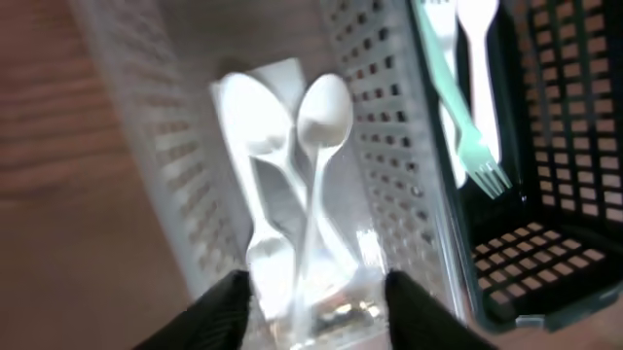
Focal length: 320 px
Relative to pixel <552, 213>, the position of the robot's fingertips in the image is lower.
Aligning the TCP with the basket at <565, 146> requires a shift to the right.
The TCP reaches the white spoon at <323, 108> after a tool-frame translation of 0.8cm right, 1.8cm up and 14.3cm forward.
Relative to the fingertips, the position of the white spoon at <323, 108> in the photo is higher.
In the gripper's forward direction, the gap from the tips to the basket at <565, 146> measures 14.0cm.
